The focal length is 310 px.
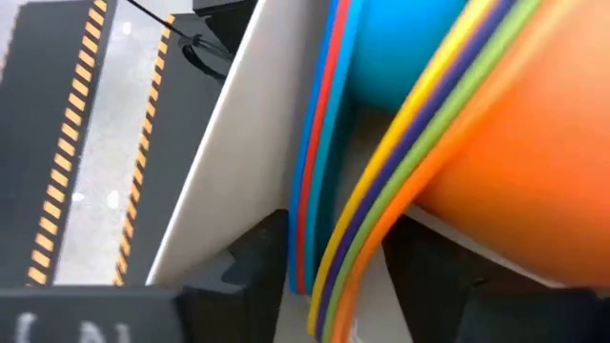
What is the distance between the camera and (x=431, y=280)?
2.82 inches

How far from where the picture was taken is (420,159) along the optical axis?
67 millimetres

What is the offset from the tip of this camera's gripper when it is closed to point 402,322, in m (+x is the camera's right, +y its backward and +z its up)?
(0.025, -0.004, -0.036)

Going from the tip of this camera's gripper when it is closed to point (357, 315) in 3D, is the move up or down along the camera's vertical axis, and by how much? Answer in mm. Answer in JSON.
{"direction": "down", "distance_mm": 35}

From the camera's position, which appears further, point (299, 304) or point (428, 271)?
point (299, 304)

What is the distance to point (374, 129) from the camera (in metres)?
0.109

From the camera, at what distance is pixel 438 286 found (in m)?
0.068

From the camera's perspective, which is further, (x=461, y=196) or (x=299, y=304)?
(x=299, y=304)

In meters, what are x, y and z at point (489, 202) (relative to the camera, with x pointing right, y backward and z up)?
(0.040, -0.067, -0.006)

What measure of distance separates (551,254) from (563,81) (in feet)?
0.127

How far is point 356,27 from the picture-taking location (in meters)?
0.070

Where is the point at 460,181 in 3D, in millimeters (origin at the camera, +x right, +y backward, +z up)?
(34, -67, -2)

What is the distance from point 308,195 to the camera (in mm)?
88

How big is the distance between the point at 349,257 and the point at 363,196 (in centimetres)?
1.8

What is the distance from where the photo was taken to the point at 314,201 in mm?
88

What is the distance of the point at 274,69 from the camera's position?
79 millimetres

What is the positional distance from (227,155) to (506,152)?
0.196 ft

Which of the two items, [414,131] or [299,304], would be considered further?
[299,304]

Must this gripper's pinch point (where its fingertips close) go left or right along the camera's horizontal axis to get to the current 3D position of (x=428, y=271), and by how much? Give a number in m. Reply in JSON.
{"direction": "right", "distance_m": 0.019}

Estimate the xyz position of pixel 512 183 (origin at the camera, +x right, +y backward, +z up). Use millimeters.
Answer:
(42, -62, -2)

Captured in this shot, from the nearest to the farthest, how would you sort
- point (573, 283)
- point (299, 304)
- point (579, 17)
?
1. point (579, 17)
2. point (573, 283)
3. point (299, 304)

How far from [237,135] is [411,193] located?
43 millimetres

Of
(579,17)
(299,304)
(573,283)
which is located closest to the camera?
(579,17)

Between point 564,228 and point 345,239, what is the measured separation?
4.7 cm

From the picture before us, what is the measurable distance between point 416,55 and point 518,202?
1.50 inches

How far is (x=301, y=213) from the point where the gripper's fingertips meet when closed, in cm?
2.3

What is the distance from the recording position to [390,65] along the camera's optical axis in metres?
0.072
